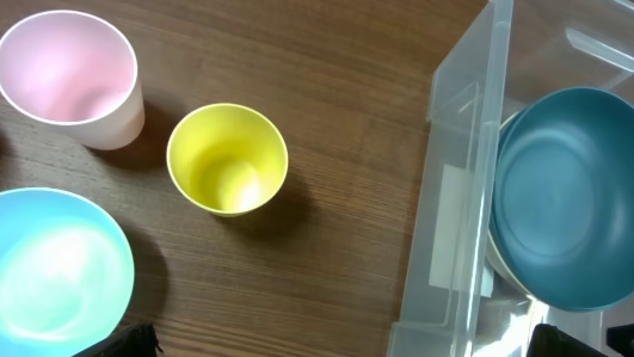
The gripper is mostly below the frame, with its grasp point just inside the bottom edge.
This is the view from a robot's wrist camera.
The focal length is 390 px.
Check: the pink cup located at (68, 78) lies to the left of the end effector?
yes

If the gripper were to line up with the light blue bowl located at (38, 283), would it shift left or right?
left

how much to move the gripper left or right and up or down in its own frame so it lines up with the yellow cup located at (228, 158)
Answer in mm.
left: 98 millimetres, then down: 35 millimetres

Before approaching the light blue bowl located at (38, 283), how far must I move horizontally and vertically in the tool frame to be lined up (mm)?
left: 222 millimetres, then down: 101 millimetres

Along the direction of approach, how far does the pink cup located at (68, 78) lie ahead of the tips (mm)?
229 millimetres

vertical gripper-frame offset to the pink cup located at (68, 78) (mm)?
up: 32 millimetres

